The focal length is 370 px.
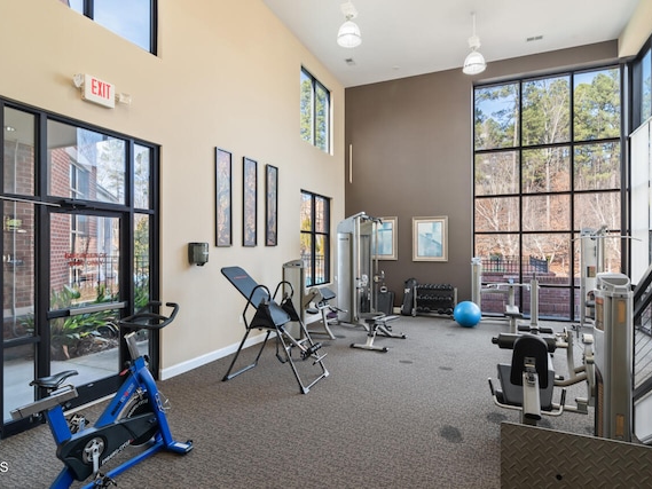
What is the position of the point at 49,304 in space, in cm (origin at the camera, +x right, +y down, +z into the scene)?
(-235, 51, 322)

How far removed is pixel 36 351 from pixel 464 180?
24.5 ft

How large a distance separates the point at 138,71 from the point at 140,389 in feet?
10.3

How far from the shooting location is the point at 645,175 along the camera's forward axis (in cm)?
596

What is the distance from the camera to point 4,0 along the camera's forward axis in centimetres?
285

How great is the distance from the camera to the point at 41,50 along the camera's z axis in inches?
121

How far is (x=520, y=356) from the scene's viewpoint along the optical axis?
229cm

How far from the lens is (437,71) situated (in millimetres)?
7998

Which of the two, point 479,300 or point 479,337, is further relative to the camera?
point 479,300

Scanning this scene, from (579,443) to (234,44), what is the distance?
574 cm

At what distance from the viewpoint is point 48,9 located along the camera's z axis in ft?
10.3

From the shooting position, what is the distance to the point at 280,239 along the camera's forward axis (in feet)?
20.7

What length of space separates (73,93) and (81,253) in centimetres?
144

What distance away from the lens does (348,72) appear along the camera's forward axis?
8152mm

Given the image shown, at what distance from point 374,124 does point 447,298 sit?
434 cm

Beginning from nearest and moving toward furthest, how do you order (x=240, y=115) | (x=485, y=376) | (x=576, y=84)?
1. (x=485, y=376)
2. (x=240, y=115)
3. (x=576, y=84)

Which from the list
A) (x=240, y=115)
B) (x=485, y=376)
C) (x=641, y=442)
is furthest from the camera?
(x=240, y=115)

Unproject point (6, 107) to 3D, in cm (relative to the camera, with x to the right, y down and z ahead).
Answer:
(-247, -106, 293)

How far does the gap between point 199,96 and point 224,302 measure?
8.75 ft

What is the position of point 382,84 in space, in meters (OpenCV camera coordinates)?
(1.33, -3.75, 8.57)

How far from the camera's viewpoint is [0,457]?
2.61 m

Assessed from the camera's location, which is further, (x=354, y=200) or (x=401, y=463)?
(x=354, y=200)

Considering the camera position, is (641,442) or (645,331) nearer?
(641,442)
